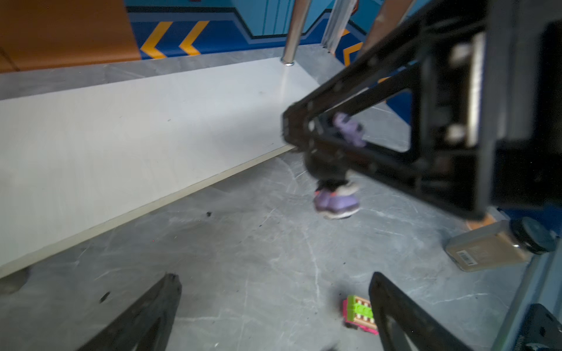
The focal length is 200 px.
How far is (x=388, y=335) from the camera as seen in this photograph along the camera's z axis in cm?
8.0

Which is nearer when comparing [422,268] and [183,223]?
[183,223]

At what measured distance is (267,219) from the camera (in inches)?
11.63

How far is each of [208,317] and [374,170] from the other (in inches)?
9.36

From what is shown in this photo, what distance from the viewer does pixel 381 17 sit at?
246mm

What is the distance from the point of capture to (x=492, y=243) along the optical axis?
274mm

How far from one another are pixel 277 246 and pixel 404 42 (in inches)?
10.11

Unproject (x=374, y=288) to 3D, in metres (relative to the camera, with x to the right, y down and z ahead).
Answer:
(0.046, 0.050, 0.090)

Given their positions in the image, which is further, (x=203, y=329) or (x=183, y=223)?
(x=183, y=223)

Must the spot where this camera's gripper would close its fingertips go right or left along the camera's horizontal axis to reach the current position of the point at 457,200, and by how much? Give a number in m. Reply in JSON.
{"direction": "right", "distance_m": 0.055}

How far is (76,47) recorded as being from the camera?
0.38 metres

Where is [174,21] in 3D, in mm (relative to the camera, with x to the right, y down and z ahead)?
(-220, -312, 435)

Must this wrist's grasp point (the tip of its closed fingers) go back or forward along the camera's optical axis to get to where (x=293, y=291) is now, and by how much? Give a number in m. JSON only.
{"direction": "forward", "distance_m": 0.157}

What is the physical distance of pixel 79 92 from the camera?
0.859ft

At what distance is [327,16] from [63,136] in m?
0.73

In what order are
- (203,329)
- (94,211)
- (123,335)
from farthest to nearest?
(203,329) > (94,211) > (123,335)

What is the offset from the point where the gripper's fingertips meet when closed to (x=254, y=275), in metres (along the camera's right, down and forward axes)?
(-0.024, 0.073, 0.158)

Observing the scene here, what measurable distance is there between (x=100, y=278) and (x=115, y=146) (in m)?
0.14

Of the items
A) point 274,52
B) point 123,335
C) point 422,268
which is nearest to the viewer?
point 123,335

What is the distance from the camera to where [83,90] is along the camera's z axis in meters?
0.27

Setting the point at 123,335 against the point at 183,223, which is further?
the point at 183,223

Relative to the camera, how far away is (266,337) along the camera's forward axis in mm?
222

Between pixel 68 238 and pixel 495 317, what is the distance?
548mm

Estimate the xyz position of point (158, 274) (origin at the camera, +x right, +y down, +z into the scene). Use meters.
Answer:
(-0.136, 0.113, 0.231)

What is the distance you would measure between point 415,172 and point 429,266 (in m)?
0.35

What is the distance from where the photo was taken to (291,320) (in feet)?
0.77

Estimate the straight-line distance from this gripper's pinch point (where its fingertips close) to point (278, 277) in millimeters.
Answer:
180
